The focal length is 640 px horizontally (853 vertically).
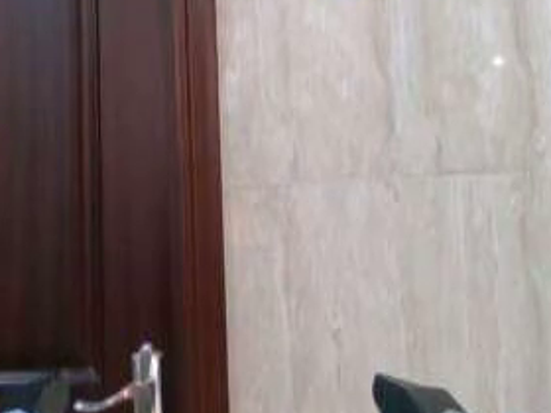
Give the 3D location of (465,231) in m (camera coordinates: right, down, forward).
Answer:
(0.244, 0.023, 0.880)

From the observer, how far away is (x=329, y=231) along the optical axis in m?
0.863

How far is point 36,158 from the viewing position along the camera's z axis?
0.930 meters

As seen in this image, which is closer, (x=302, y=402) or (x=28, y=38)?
(x=302, y=402)

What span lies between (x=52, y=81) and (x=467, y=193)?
0.608m

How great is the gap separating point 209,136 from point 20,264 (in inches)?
12.97

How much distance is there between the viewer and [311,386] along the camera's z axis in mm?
845

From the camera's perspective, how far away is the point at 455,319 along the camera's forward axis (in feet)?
2.850

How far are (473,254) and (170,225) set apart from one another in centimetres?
41.6

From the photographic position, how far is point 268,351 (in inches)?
33.18

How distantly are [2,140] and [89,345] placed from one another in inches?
10.57

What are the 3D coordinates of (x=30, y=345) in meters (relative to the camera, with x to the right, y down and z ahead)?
(-0.362, 0.154, 0.907)

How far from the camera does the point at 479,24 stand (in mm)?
907

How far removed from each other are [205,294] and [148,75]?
28.8 centimetres

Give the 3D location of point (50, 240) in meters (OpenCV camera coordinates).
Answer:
(-0.338, 0.039, 0.923)

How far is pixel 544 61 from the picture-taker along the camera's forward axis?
91.1 centimetres

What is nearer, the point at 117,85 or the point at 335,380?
the point at 335,380

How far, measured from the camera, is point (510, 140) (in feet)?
2.941

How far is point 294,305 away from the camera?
0.851 meters

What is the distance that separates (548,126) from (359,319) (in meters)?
0.320

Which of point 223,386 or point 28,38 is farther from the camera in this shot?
point 28,38
